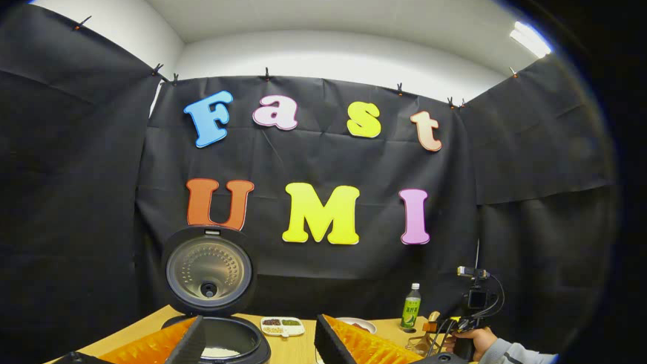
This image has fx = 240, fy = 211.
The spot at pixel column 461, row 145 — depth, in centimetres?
126.5 centimetres.
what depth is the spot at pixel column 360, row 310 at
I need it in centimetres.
93.5 centimetres.
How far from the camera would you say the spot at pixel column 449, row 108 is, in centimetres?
136.4 centimetres.
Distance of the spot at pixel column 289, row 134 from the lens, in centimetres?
113.1 centimetres.
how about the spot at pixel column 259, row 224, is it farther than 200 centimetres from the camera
No.
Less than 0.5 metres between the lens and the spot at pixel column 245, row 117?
No.
